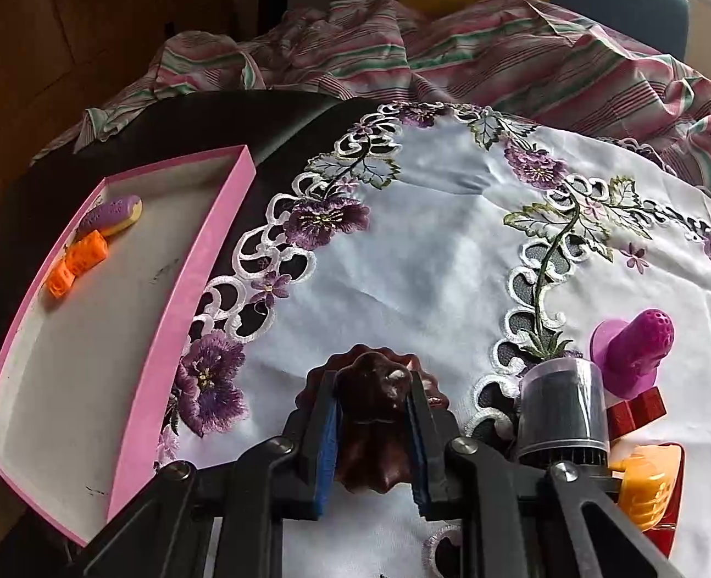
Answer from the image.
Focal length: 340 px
How far is the surface at (x=363, y=157) from me, looking through this camera? Reply in plain English.
Answer:
The depth is 11.0 inches.
Is the distance from the camera to the surface at (x=278, y=175) greater than the distance to the surface at (x=494, y=268)? Answer yes or no.
Answer:
Yes.
how far between the surface at (x=494, y=268) and the surface at (x=363, y=157)
Reply in plain English.
Answer:
I get 6.0 inches.
camera to the surface at (x=290, y=138) longer than camera to the surface at (x=308, y=412)? Answer yes or no.
Answer:
Yes.
